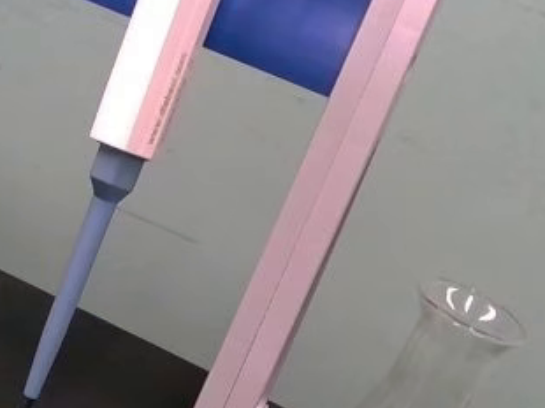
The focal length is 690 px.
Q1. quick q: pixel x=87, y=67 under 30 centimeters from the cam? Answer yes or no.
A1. No.

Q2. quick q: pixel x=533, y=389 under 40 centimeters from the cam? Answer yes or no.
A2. No.

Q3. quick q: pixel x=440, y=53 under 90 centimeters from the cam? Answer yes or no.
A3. Yes.

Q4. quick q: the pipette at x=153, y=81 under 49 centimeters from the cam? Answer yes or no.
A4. Yes.

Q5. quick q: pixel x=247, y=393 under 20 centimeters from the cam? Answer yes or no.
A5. No.

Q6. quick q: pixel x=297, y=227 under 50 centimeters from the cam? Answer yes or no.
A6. Yes.

